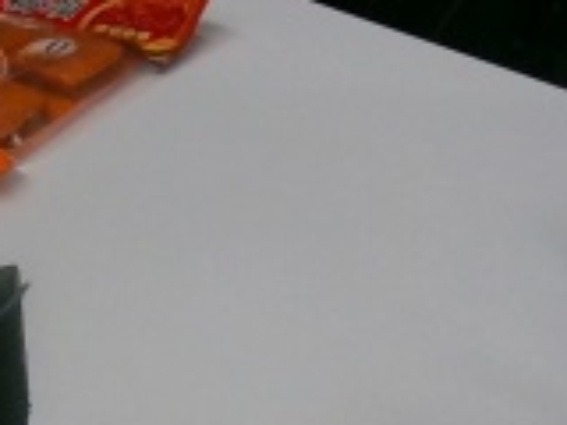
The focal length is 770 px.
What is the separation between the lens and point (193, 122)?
1.509ft

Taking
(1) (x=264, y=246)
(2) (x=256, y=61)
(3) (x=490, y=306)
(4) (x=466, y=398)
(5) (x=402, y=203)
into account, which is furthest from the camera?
(2) (x=256, y=61)

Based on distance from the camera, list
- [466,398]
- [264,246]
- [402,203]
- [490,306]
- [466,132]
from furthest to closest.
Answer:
1. [466,132]
2. [402,203]
3. [264,246]
4. [490,306]
5. [466,398]

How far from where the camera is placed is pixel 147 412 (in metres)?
0.28

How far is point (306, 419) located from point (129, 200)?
16.6 centimetres

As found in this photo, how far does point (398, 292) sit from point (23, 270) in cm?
16.8

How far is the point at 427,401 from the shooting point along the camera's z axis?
0.29 meters

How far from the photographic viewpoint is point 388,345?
31.2 cm

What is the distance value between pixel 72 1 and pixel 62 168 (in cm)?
21.8

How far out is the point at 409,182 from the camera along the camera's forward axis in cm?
41.2

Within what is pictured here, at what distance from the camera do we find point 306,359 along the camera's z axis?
30.4 cm

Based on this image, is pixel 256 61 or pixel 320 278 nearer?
pixel 320 278

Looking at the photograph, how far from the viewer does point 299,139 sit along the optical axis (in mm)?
447

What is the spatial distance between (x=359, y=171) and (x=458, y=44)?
4.494ft

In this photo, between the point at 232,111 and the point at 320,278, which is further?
the point at 232,111

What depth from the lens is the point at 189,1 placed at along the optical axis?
555 mm

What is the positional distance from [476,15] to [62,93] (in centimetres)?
136.4

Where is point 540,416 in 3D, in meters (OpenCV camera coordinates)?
(0.094, 0.075, 0.283)

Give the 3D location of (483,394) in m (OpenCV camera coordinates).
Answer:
(0.075, 0.069, 0.291)

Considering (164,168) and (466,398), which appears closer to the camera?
(466,398)

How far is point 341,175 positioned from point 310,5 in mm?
249

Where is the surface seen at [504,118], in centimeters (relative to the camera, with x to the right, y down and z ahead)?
(13.2, -5.5, 47.4)

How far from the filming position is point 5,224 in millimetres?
371
